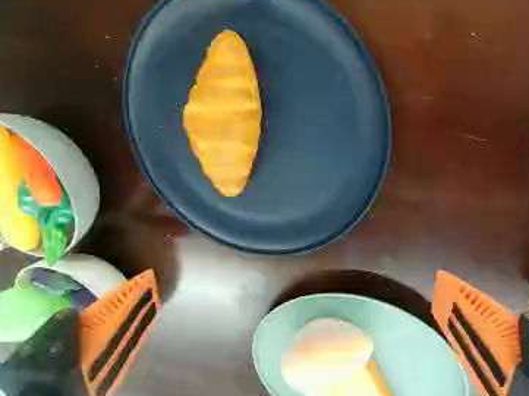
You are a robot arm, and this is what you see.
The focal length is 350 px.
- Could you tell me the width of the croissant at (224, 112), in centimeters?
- around 6.6 cm
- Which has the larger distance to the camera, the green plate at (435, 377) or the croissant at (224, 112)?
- the green plate
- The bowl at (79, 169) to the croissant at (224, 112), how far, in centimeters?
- around 19.1 cm
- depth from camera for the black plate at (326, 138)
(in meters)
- around 0.307 m
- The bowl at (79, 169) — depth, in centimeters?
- around 36.5 cm
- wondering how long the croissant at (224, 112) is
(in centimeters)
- around 13.7 cm
